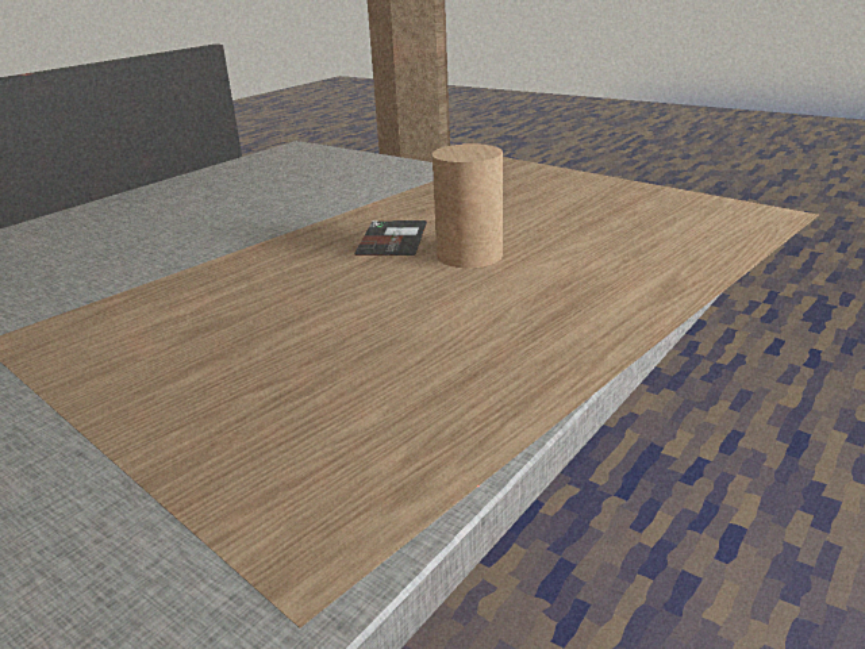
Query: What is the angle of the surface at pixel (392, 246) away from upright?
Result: 90°
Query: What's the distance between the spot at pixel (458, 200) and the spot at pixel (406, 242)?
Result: 4 in
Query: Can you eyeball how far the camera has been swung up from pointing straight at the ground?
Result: 62°
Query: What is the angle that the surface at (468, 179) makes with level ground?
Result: 90°
